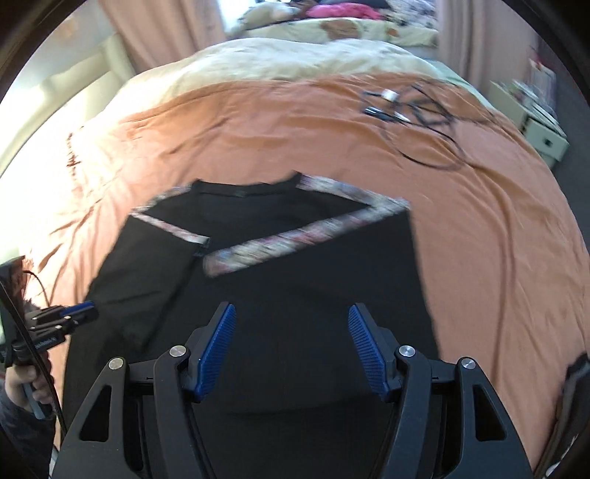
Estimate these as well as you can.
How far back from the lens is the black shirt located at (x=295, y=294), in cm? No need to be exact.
26 cm

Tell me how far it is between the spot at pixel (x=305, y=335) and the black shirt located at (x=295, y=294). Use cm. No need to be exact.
5 cm

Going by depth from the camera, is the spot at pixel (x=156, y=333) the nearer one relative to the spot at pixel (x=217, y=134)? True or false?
true

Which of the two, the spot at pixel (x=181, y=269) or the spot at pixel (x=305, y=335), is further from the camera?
the spot at pixel (x=181, y=269)

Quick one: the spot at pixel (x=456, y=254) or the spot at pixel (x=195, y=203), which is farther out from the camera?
the spot at pixel (x=195, y=203)

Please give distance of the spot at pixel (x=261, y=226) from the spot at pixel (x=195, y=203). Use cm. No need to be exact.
14 cm

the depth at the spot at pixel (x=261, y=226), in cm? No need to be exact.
32 cm

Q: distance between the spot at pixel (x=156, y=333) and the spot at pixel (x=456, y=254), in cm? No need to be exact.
41 cm

